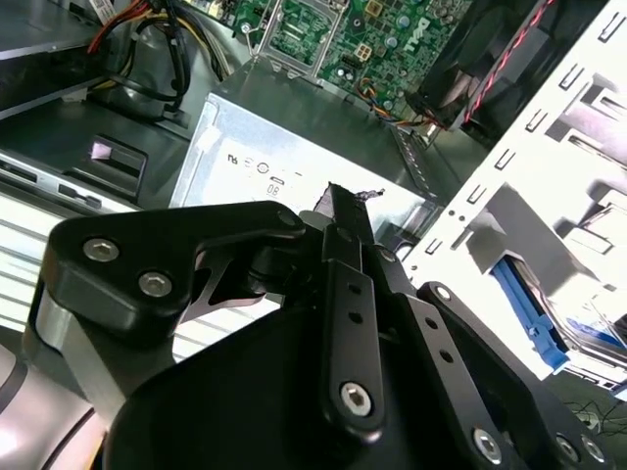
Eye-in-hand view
Judge whether pixel (x=349, y=65) lies more than 690 millimeters away from the camera. Return JSON.
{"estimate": false}
Judge whether pixel (x=254, y=92) lies more than 600 millimeters away from the camera. Return JSON.
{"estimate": false}
Judge whether pixel (x=551, y=14) lies more than 100 millimeters away from the camera. Return JSON.
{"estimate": true}
